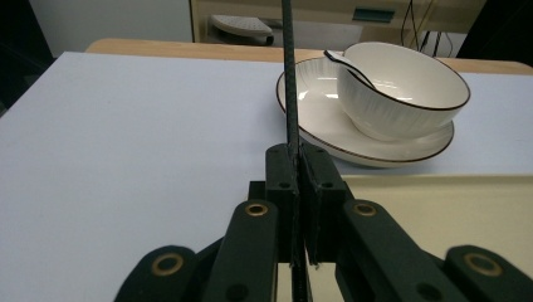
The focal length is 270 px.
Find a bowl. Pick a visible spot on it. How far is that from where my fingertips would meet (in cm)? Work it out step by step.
Where the fingertips would meet: at (290, 169), depth ≈ 11.4 cm
Bowl: at (400, 110), depth ≈ 21.4 cm
Ahead = object depth - fingertip depth = 21.4 - 11.4 = 10.0 cm
Right of the fingertips ≈ 9.5 cm
Down from the fingertips ≈ -4.0 cm
Distance = √(ahead² + right² + down²) = √(10.0² + 9.5² + (-4.0)²) = 14.4 cm
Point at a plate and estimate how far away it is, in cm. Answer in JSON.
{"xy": [328, 130], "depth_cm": 27.9}
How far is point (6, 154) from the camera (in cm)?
22.4
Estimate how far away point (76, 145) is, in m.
0.239
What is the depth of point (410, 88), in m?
0.284
